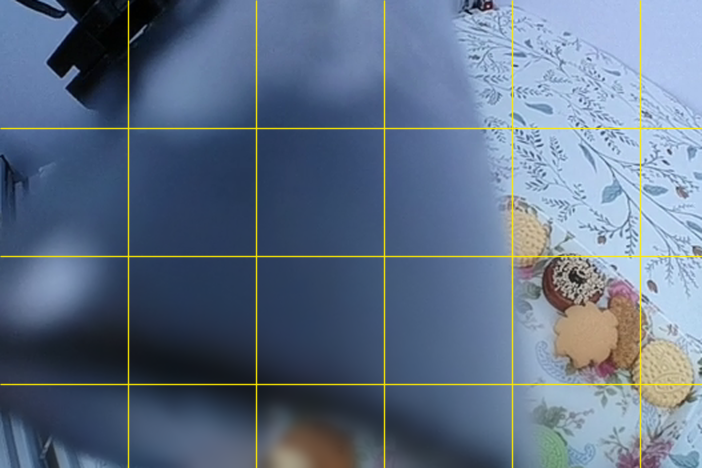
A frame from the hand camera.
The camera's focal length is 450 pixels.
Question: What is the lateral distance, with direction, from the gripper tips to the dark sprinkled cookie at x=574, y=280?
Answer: 17.1 cm right

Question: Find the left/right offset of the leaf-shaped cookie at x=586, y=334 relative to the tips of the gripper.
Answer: 16.6 cm right

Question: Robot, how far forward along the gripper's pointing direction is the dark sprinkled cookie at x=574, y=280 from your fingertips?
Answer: 16.0 cm

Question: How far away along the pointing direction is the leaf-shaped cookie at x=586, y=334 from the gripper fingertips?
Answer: 12.2 cm

